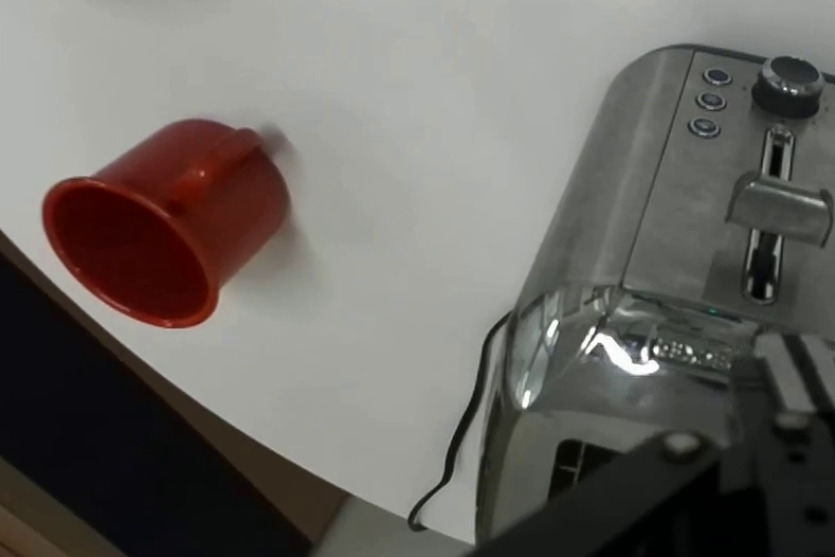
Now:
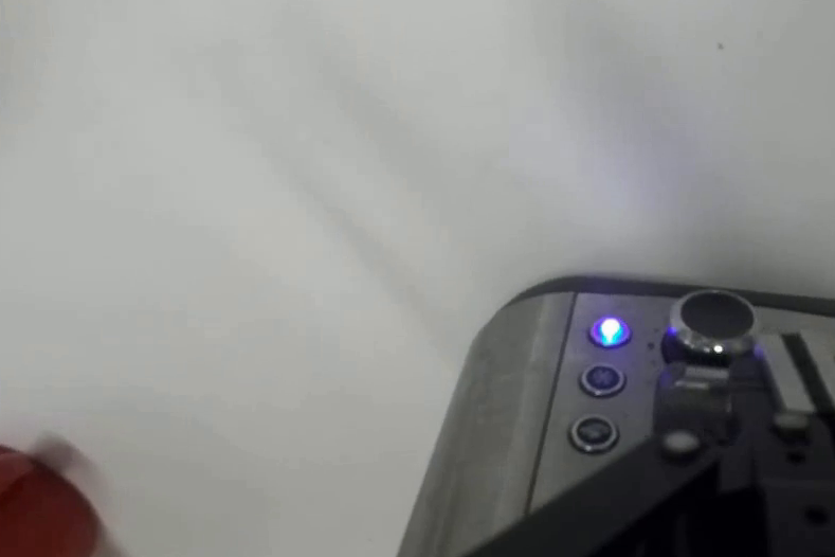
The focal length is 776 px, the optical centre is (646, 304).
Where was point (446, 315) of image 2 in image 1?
[589, 61]
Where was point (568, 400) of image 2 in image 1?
[688, 109]
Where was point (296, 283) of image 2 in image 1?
[484, 21]
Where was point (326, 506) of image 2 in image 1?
[465, 211]
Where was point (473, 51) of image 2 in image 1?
out of view
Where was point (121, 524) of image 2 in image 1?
[305, 207]
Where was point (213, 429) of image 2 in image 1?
[394, 134]
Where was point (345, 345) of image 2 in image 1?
[509, 77]
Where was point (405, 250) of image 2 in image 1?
[570, 4]
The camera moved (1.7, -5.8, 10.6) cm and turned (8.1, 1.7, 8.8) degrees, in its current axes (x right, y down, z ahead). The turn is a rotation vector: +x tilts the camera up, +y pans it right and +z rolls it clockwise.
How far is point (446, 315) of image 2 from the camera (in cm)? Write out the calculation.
In image 1: (589, 61)
Lens distortion: small
Without the rotation = (589, 61) rotated by (-8.1, -1.7, -8.8) degrees = (541, 189)
Disparity in y = 189 − 315 = -126 px
Pixels from centre = 189 − 304 = -115 px
Depth = (focal length × move down − pixels from centre × move ahead) ÷ disparity = (776 × (-5.8) − (-115) × 10.6) ÷ (-126) = (-4500.8 − (-1219)) ÷ (-126) = -3281.8 ÷ (-126) = 26.0 cm
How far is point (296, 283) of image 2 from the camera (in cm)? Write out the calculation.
In image 1: (484, 21)
Lens distortion: small
Without the rotation = (484, 21) rotated by (-8.1, -1.7, -8.8) degrees = (434, 166)
Disparity in x = 434 − 296 = 138 px
Pixels from centre = 434 − 646 = -212 px
Depth = (focal length × move right − pixels from centre × move ahead) ÷ disparity = (776 × 1.7 − (-212) × 10.6) ÷ 138 = (1319.2 − (-2247.2)) ÷ 138 = 3566.4 ÷ 138 = 25.8 cm
